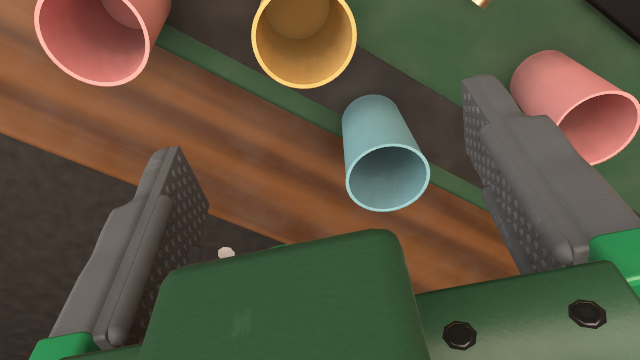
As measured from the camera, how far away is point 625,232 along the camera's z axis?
0.082m

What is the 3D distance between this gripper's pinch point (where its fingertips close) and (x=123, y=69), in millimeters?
177

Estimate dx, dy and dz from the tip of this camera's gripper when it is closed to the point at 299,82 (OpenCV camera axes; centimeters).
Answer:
(-1.4, -4.7, 11.4)

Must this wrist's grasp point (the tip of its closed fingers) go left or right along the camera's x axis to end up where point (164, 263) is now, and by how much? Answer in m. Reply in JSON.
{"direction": "left", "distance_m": 0.045}

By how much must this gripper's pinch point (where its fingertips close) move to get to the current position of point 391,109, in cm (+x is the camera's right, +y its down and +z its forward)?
(5.4, -4.3, 19.2)

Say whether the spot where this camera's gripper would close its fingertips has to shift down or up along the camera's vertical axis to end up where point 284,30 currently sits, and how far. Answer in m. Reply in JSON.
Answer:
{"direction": "up", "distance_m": 0.097}

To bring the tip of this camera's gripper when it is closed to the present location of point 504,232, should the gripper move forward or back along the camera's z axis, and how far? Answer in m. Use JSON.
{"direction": "back", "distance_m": 0.036}

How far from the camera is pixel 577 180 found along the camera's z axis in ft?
0.317

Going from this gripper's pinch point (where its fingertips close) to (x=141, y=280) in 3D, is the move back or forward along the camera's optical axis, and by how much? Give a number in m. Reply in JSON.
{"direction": "back", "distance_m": 0.049}

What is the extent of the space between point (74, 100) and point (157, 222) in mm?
306

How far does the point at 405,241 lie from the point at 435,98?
7.10 inches

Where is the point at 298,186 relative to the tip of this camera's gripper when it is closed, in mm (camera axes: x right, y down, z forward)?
(-22, 18, 283)

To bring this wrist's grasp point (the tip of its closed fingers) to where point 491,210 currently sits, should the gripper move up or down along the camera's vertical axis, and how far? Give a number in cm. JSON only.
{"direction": "down", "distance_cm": 2.0}

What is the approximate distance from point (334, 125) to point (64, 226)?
133.8cm

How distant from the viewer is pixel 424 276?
53.0 cm

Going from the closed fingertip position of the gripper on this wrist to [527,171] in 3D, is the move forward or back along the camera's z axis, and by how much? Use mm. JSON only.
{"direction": "back", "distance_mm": 54}

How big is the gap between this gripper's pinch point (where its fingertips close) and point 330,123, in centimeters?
22.9

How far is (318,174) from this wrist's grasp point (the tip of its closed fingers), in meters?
0.276

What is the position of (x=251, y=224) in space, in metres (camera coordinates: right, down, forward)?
(-0.070, 0.046, 0.467)

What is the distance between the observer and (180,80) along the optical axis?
370 millimetres
